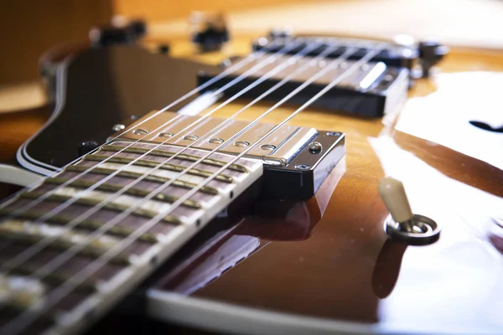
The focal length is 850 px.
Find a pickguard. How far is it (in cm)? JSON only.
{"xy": [106, 100], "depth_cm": 35.6}
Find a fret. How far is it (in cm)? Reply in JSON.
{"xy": [90, 204], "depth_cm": 24.2}
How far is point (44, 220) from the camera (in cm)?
23.4
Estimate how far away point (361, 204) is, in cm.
27.3
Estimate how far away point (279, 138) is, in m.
0.291
